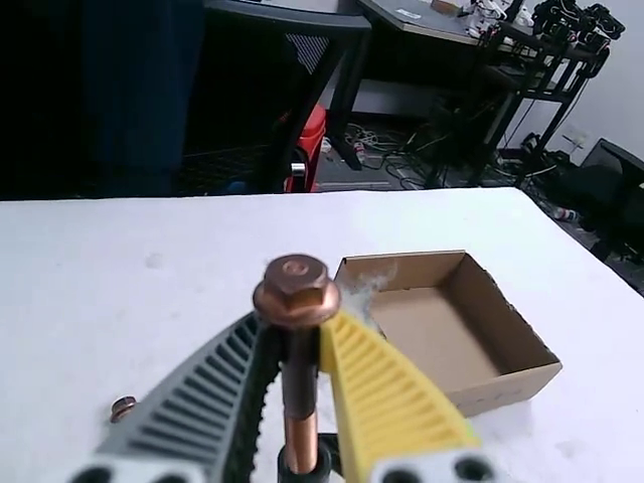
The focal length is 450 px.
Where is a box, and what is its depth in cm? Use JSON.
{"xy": [439, 307], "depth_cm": 46.7}
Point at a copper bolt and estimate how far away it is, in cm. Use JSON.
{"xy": [296, 297], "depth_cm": 10.9}
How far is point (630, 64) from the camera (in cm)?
217.1
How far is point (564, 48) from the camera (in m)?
1.79
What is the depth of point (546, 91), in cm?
203.7
